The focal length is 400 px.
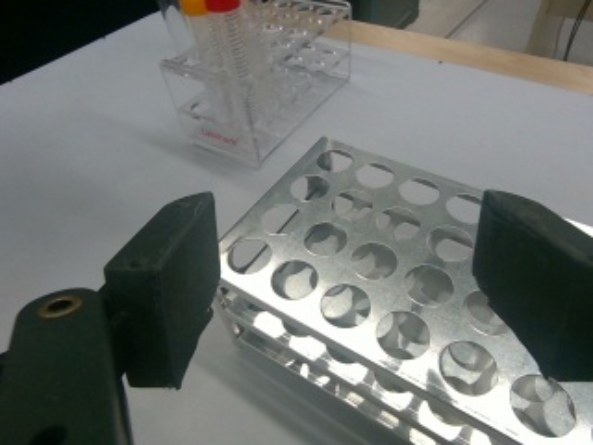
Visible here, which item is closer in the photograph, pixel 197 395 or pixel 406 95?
pixel 197 395

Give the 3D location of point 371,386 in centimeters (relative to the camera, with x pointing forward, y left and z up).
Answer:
(16.0, -3.0, -6.6)

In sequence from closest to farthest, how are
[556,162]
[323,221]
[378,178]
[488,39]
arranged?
[323,221] → [378,178] → [556,162] → [488,39]

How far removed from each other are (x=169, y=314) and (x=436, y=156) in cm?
28.3

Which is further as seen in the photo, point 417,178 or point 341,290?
point 417,178

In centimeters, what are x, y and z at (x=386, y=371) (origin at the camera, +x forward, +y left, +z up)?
(13.5, -3.1, -5.0)

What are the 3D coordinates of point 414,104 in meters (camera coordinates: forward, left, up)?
(0.364, -0.109, 0.108)

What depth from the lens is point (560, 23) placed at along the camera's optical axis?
1.26 meters

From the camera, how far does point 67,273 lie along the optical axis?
0.27 meters

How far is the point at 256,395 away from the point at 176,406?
0.04 meters

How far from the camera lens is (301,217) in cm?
18.2

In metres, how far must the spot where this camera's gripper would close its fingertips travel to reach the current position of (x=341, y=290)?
0.05

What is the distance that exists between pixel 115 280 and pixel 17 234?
11.15 inches

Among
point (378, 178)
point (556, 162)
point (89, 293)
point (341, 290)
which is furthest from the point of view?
point (556, 162)

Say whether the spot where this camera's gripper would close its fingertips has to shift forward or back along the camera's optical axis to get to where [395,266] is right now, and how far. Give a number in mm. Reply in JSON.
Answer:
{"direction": "forward", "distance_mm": 48}

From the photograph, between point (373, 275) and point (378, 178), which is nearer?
point (373, 275)

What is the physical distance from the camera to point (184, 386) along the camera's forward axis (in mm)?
211

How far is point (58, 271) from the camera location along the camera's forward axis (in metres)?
0.27

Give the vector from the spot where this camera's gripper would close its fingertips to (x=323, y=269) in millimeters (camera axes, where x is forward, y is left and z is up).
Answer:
(50, 4, -12)

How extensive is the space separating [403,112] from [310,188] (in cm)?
19.9

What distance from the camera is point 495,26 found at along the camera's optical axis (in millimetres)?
2026

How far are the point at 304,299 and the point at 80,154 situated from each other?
289mm

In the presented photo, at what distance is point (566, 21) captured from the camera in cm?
124.6

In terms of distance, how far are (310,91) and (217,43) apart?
0.12 metres

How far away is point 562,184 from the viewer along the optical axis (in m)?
0.28

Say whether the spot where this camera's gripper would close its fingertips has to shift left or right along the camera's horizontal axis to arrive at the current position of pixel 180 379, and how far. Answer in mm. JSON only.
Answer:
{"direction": "left", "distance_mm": 37}

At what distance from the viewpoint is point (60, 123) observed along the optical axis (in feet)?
1.29
